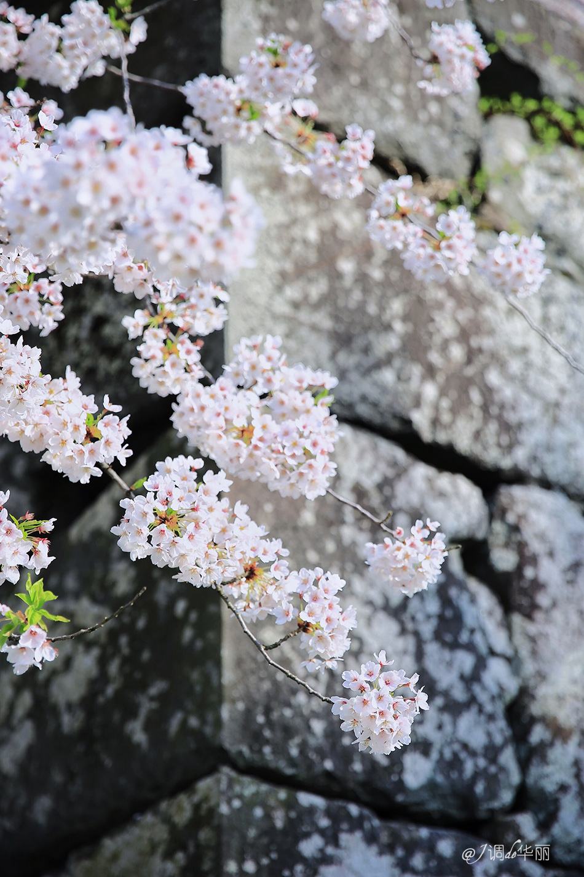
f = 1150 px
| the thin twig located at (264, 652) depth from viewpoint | 103.8 cm |
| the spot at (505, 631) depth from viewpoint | 146.8 cm |
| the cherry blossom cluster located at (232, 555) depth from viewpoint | 108.1 cm |
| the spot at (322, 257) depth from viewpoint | 152.6 cm |
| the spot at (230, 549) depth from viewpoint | 108.4 cm |
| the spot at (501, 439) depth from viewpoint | 154.6 cm |
